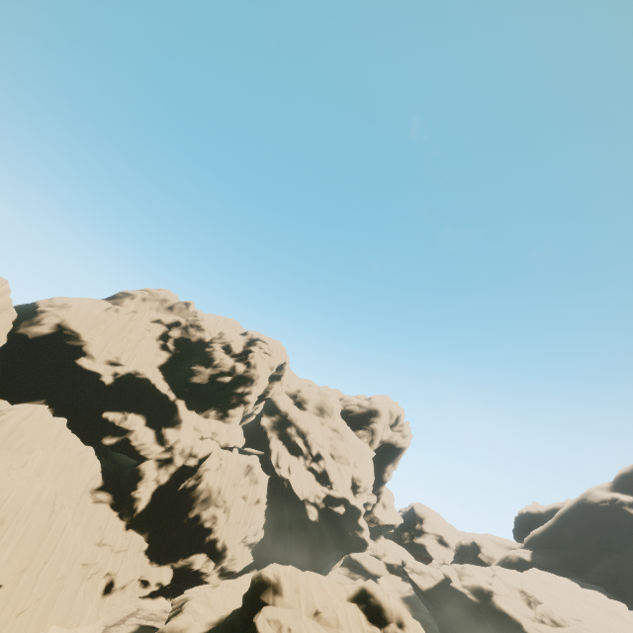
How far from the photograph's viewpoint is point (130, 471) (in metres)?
39.8

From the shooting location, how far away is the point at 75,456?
3488 centimetres

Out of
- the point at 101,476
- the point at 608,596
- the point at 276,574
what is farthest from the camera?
the point at 608,596

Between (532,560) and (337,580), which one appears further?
(337,580)

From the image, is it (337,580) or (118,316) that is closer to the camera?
(118,316)

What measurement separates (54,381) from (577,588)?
84.9m

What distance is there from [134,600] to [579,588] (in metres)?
65.1

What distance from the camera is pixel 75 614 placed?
27125 mm

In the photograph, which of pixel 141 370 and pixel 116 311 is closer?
pixel 141 370

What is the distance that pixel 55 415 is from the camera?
40531mm

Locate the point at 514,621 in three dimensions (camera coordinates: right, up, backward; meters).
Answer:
(25.26, -38.86, -40.31)

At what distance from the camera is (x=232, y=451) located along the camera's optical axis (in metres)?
48.8

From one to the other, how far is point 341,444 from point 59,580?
5139 cm

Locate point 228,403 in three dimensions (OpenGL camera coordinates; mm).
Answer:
(-14157, -13997, -51188)

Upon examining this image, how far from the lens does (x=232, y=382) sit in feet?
168

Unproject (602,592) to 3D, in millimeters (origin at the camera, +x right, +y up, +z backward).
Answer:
(46478, -44873, -51375)

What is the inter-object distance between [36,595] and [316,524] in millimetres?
41555

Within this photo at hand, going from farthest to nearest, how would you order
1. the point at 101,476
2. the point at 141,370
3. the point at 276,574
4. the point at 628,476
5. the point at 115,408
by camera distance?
the point at 628,476 → the point at 141,370 → the point at 115,408 → the point at 101,476 → the point at 276,574

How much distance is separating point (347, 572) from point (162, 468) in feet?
216

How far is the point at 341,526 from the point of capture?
5400 cm

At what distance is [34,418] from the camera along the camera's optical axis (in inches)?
1225

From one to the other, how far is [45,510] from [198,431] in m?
22.2

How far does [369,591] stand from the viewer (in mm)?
23047
